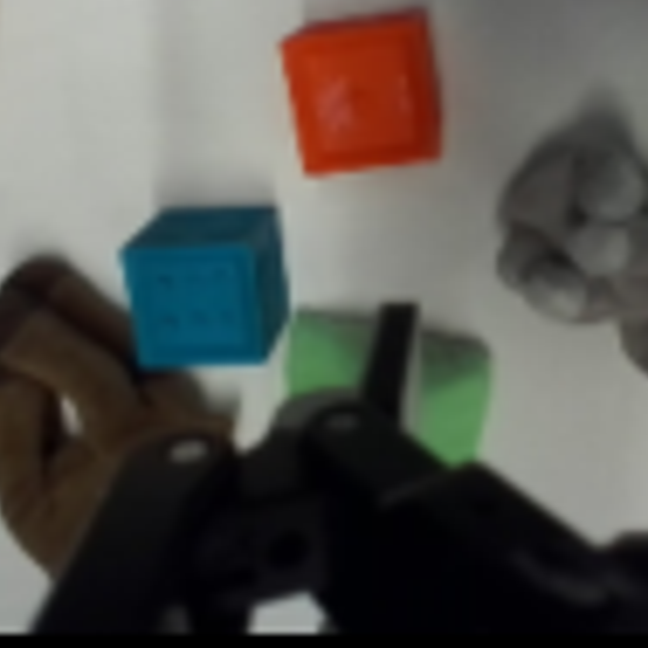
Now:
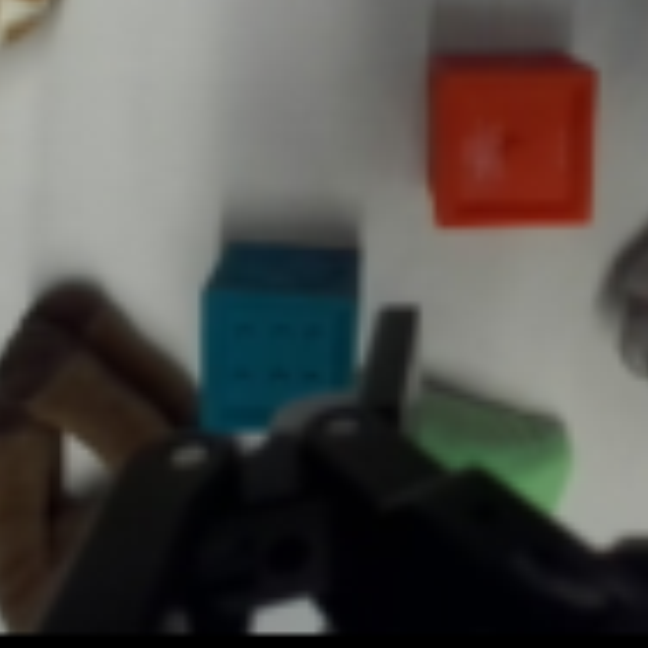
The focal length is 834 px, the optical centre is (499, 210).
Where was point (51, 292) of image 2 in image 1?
[24, 265]
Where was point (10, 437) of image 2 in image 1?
[3, 387]
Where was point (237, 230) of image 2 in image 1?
[167, 197]
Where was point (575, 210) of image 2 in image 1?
[424, 148]
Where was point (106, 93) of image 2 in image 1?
[42, 93]
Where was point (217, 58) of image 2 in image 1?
[126, 53]
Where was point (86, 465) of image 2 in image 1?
[78, 410]
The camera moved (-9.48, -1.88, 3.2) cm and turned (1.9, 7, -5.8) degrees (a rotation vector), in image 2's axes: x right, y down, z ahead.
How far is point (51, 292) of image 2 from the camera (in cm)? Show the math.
In image 1: (24, 265)
Lens distortion: small
Without the rotation = (24, 265) rotated by (-1.9, -7, 5.8) degrees = (-128, 241)
Parallax in x = -128 - 51 = -179 px
Pixels from centre = -128 - 499 = -627 px
Depth = (focal length · move right - pixels from centre · move ahead) / parallax = (834 · (-9.48) - (-627) · 3.2) / (-179) = (-7906.32 - (-2006.4)) / (-179) = -5899.92 / (-179) = 33.0 cm
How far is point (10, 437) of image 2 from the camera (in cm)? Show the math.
In image 1: (3, 387)
Lens distortion: small
Without the rotation = (3, 387) rotated by (-1.9, -7, 5.8) degrees = (-170, 372)
Parallax in x = -170 - 10 = -180 px
Pixels from centre = -170 - 499 = -669 px
Depth = (focal length · move right - pixels from centre · move ahead) / parallax = (834 · (-9.48) - (-669) · 3.2) / (-180) = (-7906.32 - (-2140.8)) / (-180) = -5765.52 / (-180) = 32.0 cm
